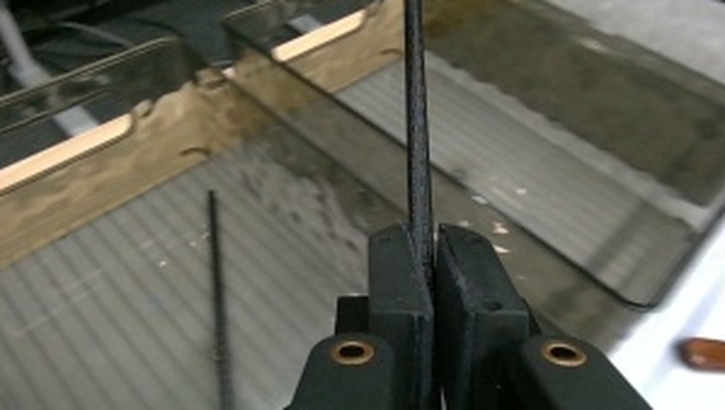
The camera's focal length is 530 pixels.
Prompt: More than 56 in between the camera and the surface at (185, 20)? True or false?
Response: true

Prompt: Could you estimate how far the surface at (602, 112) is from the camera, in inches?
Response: approximately 13.3 in

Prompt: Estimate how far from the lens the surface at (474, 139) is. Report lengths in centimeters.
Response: approximately 36.4 cm

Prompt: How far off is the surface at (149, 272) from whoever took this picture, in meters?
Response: approximately 0.277 m

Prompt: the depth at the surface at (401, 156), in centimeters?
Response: approximately 24.6 cm

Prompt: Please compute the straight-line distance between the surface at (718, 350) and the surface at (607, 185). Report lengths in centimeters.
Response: approximately 12.4 cm

